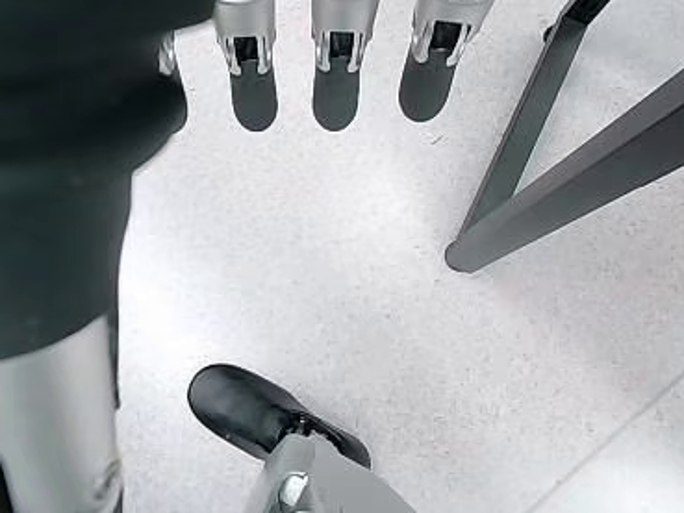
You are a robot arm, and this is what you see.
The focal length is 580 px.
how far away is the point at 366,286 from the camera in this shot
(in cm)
The depth is 61.4 centimetres.

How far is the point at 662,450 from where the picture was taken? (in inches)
Roughly 24.9 inches from the viewpoint.

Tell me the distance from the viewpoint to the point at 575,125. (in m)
That's 0.721 metres.

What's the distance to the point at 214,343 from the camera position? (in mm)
Estimated at 562 millimetres.

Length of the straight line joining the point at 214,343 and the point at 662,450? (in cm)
Just about 45.9 centimetres.

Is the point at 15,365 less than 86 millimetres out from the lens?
yes

